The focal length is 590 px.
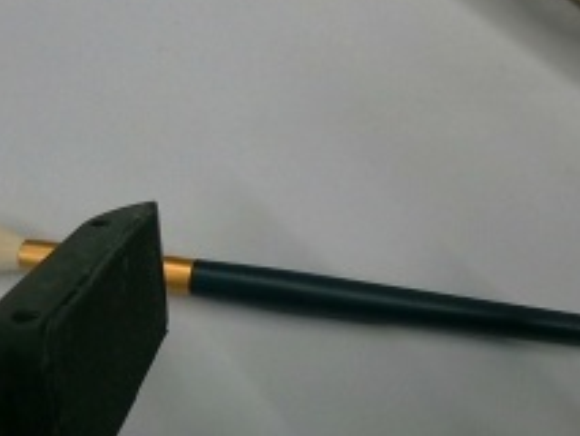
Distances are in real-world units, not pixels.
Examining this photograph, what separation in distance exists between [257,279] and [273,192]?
2.2 centimetres

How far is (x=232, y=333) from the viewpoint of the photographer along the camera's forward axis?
0.120 meters

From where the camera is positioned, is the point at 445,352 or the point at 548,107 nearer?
the point at 445,352

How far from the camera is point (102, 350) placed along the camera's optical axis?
0.241 feet

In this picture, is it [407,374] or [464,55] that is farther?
[464,55]

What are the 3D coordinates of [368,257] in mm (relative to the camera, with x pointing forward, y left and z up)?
(127, -17, -8)

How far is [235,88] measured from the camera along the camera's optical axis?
0.145 metres

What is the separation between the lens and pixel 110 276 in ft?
0.249

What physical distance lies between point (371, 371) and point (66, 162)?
81 millimetres

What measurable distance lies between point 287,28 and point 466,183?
0.062 metres

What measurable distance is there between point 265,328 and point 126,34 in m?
0.085

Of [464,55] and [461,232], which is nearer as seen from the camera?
[461,232]

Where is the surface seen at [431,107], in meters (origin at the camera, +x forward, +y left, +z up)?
(0.144, -0.035, 0.027)

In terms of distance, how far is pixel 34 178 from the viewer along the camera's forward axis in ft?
0.442

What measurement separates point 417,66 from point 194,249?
0.240 feet

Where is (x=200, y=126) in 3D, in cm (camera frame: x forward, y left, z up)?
(14.1, 2.1, 2.2)

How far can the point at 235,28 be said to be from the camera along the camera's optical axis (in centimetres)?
15.4

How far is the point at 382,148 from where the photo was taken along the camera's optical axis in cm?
13.8

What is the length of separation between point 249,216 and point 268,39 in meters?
0.051

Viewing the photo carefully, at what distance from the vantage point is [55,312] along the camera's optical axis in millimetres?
65

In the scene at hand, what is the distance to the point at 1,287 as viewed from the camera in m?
0.124
